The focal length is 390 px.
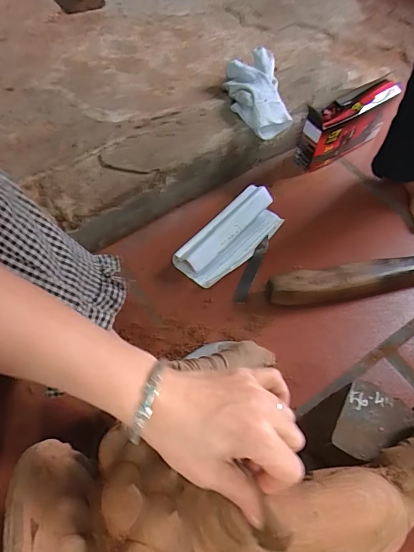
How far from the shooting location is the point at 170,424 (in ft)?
0.82

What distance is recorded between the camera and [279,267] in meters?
0.66

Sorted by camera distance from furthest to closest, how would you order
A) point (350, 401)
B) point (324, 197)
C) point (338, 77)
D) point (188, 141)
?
1. point (338, 77)
2. point (324, 197)
3. point (188, 141)
4. point (350, 401)

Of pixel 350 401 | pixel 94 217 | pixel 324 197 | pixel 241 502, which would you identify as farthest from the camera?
pixel 324 197

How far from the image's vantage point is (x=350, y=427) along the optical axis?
39.6cm

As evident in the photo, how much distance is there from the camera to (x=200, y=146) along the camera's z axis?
0.68 meters

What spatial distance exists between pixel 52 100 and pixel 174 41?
40.9 cm

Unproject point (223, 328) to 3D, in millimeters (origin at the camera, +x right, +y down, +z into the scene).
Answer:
(25, 80, 597)

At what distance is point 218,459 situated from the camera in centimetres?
26.0

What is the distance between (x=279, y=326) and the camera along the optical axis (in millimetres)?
602

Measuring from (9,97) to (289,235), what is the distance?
634 mm

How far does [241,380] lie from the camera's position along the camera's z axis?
0.937ft

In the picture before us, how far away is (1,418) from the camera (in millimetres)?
499

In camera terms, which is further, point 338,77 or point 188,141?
point 338,77

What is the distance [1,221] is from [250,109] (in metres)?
0.52

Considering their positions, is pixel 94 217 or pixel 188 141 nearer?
pixel 94 217

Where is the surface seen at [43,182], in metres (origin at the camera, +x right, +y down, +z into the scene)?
(-0.259, -0.149, 0.619)

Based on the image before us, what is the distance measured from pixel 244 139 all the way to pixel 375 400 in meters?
0.52

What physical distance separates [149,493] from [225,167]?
0.60m

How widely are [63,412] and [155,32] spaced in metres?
1.00

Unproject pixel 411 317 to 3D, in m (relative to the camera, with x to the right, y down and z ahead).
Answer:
(0.335, 0.068, 0.640)

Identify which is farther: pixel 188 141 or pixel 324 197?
pixel 324 197

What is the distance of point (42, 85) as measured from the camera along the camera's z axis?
81.9 cm
